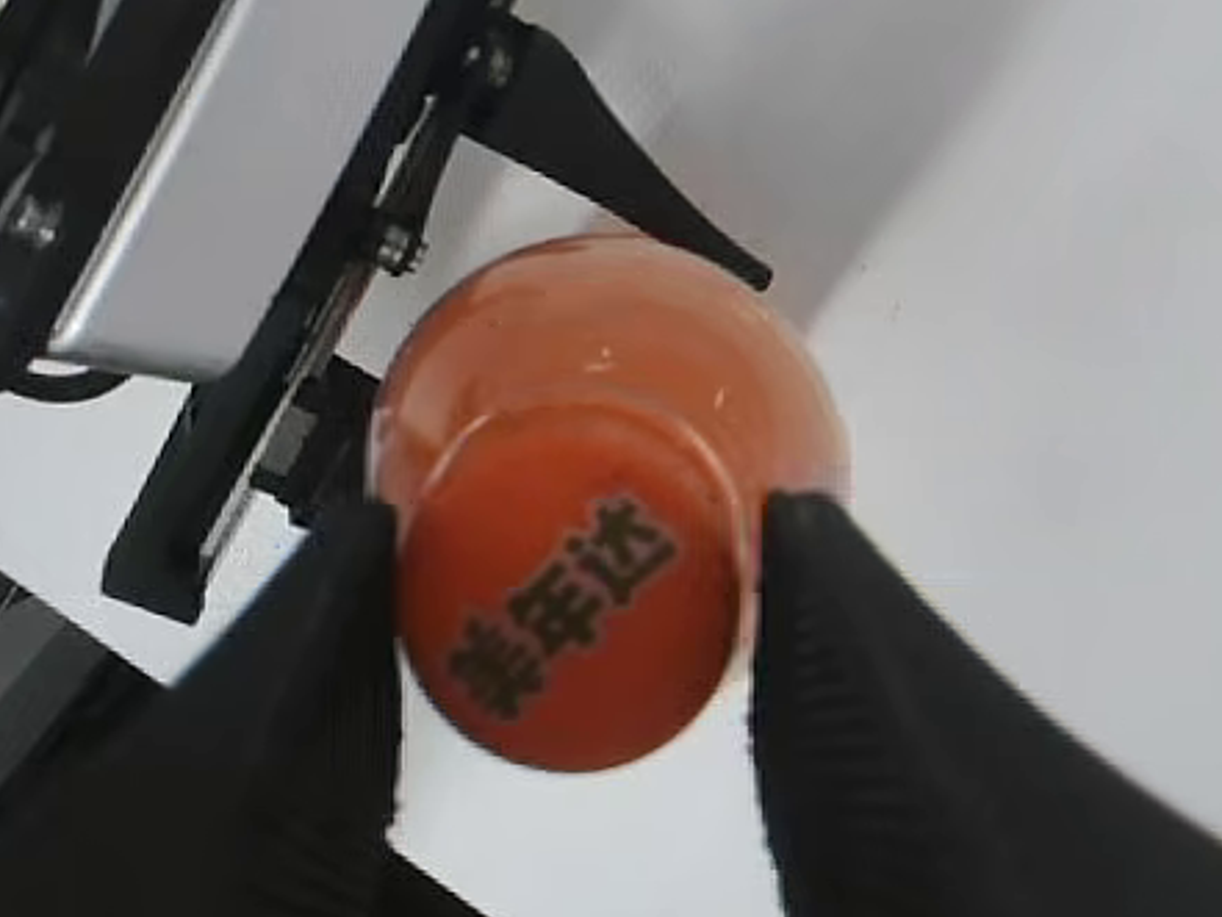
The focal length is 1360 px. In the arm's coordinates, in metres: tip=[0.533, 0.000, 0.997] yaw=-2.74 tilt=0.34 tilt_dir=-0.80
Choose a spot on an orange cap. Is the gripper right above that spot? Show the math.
Orange cap: pixel (574, 577)
Going straight down, the gripper lands at: (583, 606)
Gap right in the image ≈ 0.000 m
Gap up in the image ≈ 0.005 m
Image right, in the arm's axes = (cos(yaw), sin(yaw)) = (cos(-2.74), sin(-2.74)) = (-0.920, -0.391)
Image up, in the arm's axes = (-sin(yaw), cos(yaw)) = (0.391, -0.920)
Move = gap right × image right + gap up × image up = 0.000 × (-0.920, -0.391) + 0.005 × (0.391, -0.920) = (0.002, -0.005) m
Target = tip + move = (0.533, 0.000) + (0.002, -0.005) = (0.535, -0.005) m
Distance to move = √(0.002² + (-0.005)²) = 0.005 m
Lined up (within 0.02 m)? 0.005 < 0.02, so yes
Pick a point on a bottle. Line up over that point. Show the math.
Bottle: pixel (594, 414)
Going straight down, the gripper lands at: (583, 606)
Gap right in the image ≈ 0.001 m
Gap up in the image ≈ 0.018 m
Image right, in the arm's axes = (cos(yaw), sin(yaw)) = (cos(-2.74), sin(-2.74)) = (-0.920, -0.391)
Image up, in the arm's axes = (-sin(yaw), cos(yaw)) = (0.391, -0.920)
Move = gap right × image right + gap up × image up = 0.001 × (-0.920, -0.391) + 0.018 × (0.391, -0.920) = (0.006, -0.017) m
Target = tip + move = (0.533, 0.000) + (0.006, -0.017) = (0.539, -0.017) m
Distance to move = √(0.006² + (-0.017)²) = 0.018 m
Lined up before moving (within 0.02 m)? 0.018 < 0.02, so yes
